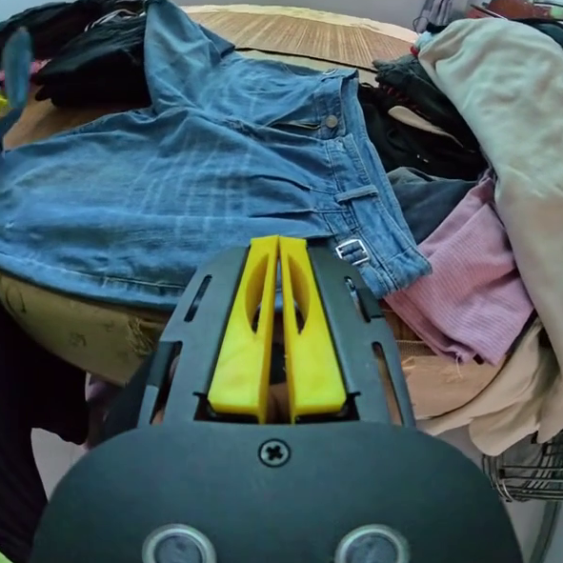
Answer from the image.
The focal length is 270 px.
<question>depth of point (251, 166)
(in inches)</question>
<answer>Approximately 14.7 in.</answer>
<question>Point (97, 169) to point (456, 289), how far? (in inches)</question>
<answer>Approximately 23.1 in.</answer>
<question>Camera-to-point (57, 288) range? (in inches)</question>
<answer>Approximately 11.2 in.</answer>
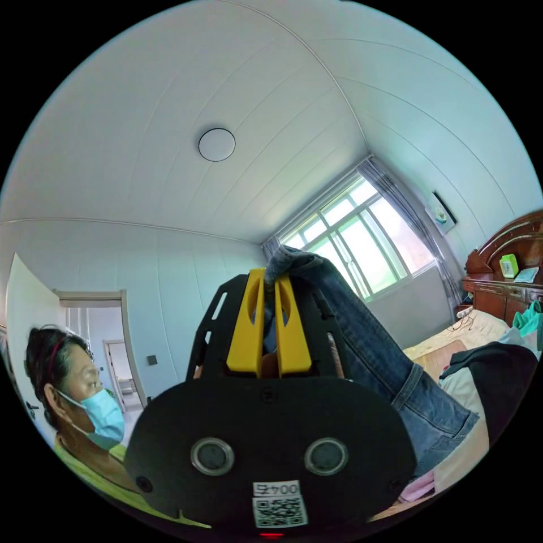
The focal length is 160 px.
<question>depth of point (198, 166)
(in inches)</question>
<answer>Approximately 65.9 in.</answer>
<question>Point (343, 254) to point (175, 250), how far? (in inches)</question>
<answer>Approximately 126.7 in.</answer>
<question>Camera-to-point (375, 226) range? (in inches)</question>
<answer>Approximately 95.4 in.</answer>
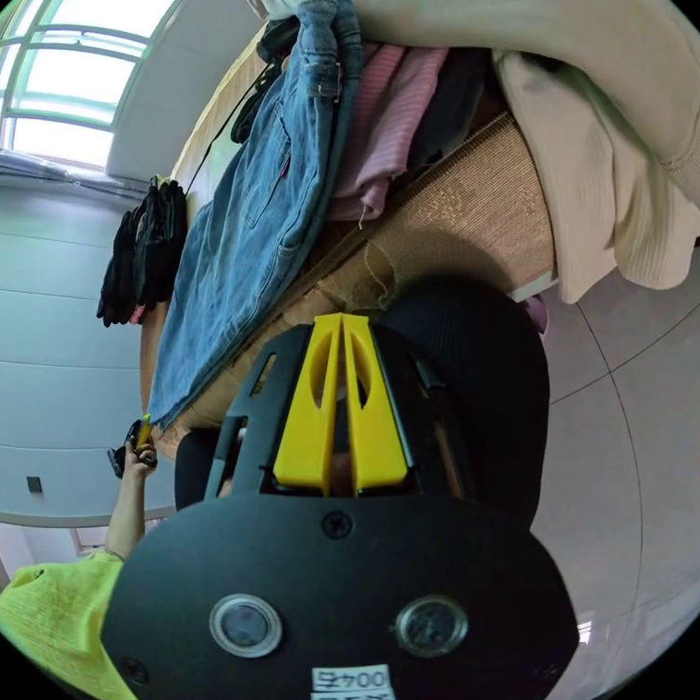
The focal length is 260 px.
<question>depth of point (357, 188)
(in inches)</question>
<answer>Approximately 7.0 in.</answer>
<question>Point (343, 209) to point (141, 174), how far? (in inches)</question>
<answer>Approximately 124.4 in.</answer>
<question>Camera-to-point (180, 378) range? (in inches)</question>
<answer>Approximately 22.4 in.</answer>
